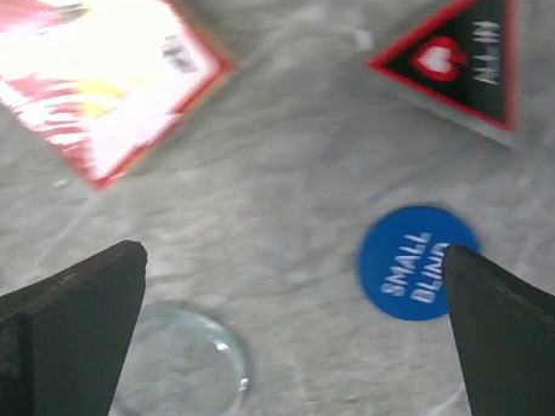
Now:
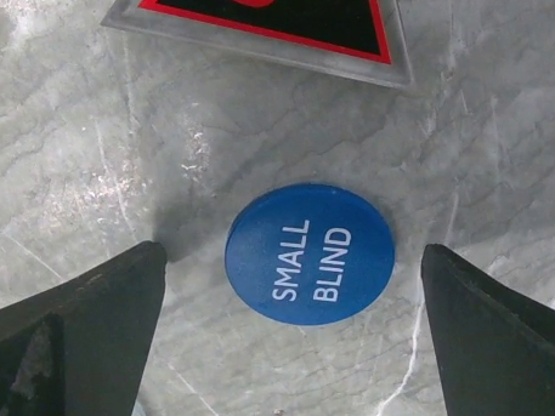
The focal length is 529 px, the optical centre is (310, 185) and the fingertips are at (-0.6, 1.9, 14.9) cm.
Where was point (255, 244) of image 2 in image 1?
[381, 244]
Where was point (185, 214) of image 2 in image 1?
[338, 211]
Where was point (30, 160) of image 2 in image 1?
[249, 151]
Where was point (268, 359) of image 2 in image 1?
[360, 347]
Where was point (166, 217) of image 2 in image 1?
[324, 212]
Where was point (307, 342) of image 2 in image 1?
[395, 337]
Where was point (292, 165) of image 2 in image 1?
[424, 192]
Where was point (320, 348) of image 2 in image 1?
[402, 345]
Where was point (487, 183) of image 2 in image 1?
out of view
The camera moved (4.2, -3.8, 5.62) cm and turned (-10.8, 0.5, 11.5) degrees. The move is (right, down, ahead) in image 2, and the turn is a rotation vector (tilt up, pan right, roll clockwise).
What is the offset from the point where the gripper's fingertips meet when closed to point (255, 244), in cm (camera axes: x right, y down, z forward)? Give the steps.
Same point in image 1: (381, 244)
Lens distortion: small
Corrected for the turn = (381, 244) rotated by (10.8, -0.5, -11.5) degrees = (377, 130)
Parallax in x = 377 - 255 = 122 px
Pixels from centre = 377 - 310 = 67 px
Depth = (focal length · move right - pixels from centre · move ahead) / parallax = (529 · 4.2 - 67 · 5.62) / 122 = (2221.8 - 376.54) / 122 = 1845.26 / 122 = 15.1 cm
Right of the camera = (x - centre x) · depth / focal length = (255 - 310) · 15.1 / 529 = -1.6 cm
Down from the camera = (y - centre y) · depth / focal length = (244 - 185) · 15.1 / 529 = 1.7 cm
Offset = (right, down, depth) - fingertips = (-1.6, 1.7, 15.1) - (-0.6, 1.9, 14.9) = (-1.0, -0.2, 0.2) cm
Would closing now pinch that exact spot? yes
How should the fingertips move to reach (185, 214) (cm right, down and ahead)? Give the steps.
Same point in image 1: (338, 211)
Lens distortion: small
Corrected for the turn = (338, 211) rotated by (10.8, -0.5, -11.5) degrees = (328, 106)
Parallax in x = 328 - 185 = 143 px
Pixels from centre = 328 - 310 = 18 px
Depth = (focal length · move right - pixels from centre · move ahead) / parallax = (529 · 4.2 - 18 · 5.62) / 143 = (2221.8 - 101.16) / 143 = 2120.64 / 143 = 14.8 cm
Right of the camera = (x - centre x) · depth / focal length = (185 - 310) · 14.8 / 529 = -3.5 cm
Down from the camera = (y - centre y) · depth / focal length = (214 - 185) · 14.8 / 529 = 0.8 cm
Offset = (right, down, depth) - fingertips = (-3.5, 0.8, 14.8) - (-0.6, 1.9, 14.9) = (-2.9, -1.1, -0.1) cm
Would closing now pinch that exact spot? maybe
